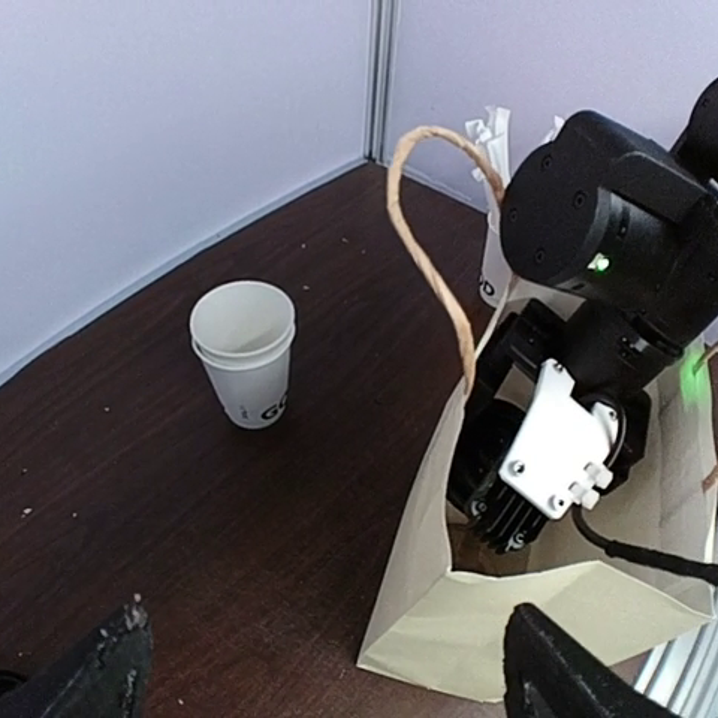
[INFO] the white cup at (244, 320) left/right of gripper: left
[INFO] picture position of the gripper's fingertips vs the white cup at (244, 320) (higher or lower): lower
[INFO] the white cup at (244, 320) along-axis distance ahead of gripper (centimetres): 36
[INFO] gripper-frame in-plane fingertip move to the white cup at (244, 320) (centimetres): left 8 and down 5
